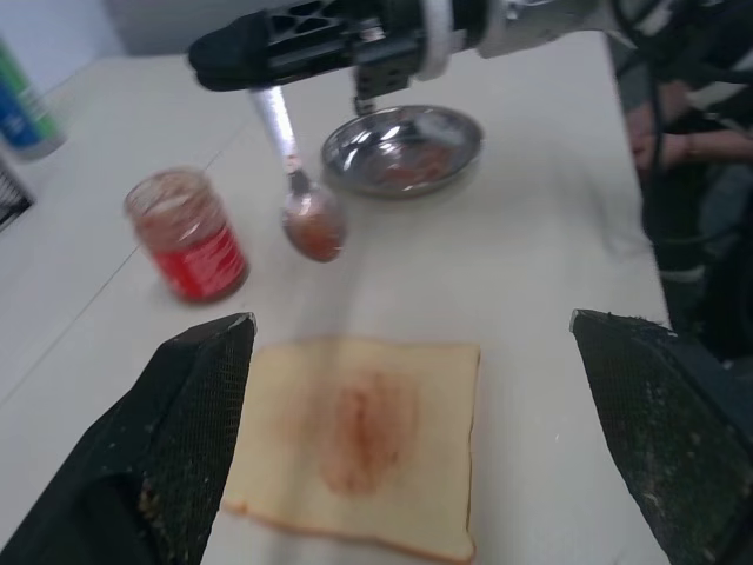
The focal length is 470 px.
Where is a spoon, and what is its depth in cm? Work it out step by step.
Pixel: (312, 214)
Opposite edges: (257, 91), (330, 260)
Apparent size = √((330 − 257)² + (260 − 91)²) = 184 px
Physical size ≈ 8.7 cm
Distance = focal length × physical size / apparent size = 470 × 8.7 / 184 = 22.2 cm
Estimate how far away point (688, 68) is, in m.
0.232
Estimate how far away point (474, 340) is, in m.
0.273
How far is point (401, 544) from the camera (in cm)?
19.6
